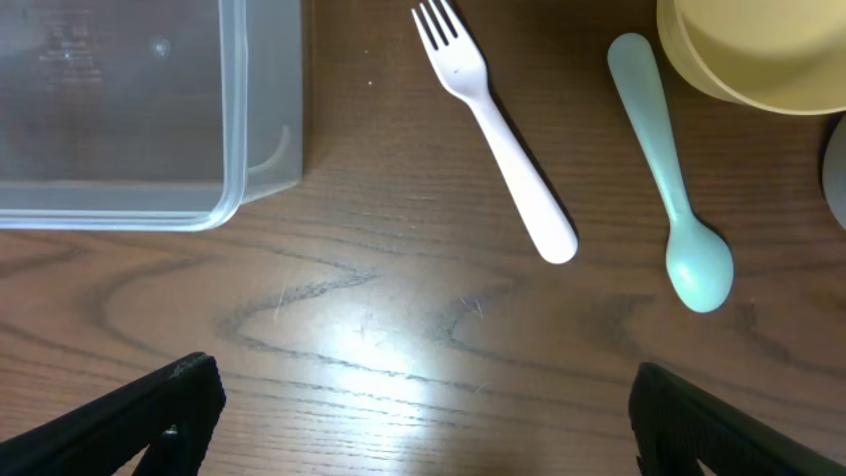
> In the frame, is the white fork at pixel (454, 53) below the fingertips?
no
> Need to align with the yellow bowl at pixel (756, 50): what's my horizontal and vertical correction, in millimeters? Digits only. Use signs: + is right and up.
(+173, +67)
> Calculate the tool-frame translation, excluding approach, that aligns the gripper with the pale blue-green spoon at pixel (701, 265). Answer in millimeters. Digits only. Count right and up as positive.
(+154, -40)
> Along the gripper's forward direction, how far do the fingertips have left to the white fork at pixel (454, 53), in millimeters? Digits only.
181
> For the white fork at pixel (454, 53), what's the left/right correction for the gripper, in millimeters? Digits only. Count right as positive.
+18
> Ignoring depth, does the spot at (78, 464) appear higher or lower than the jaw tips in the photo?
lower
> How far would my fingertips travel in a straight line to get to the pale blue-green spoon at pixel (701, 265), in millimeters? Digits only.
209
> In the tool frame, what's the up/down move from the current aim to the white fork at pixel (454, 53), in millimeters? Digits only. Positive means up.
+65
